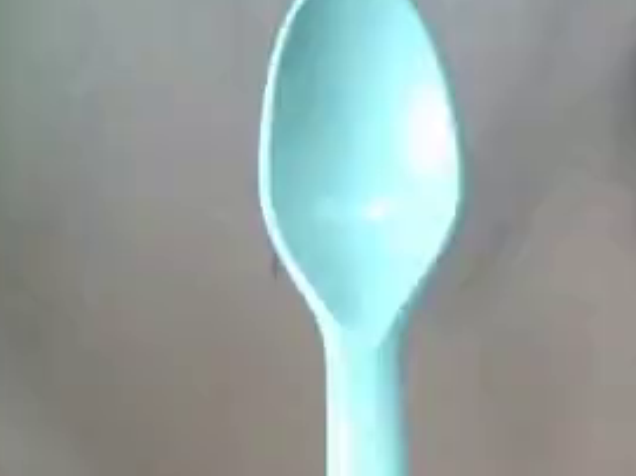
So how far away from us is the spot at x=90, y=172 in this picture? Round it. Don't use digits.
thirty centimetres
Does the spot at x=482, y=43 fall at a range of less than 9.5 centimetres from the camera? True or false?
false
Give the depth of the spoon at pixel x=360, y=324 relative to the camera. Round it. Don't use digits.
fourteen centimetres
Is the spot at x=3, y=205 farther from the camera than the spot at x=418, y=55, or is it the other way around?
the spot at x=3, y=205
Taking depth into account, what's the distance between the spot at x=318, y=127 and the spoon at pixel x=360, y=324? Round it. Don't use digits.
three centimetres
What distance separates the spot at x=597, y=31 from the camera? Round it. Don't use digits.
seventeen centimetres
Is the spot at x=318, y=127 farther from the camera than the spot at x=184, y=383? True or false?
false
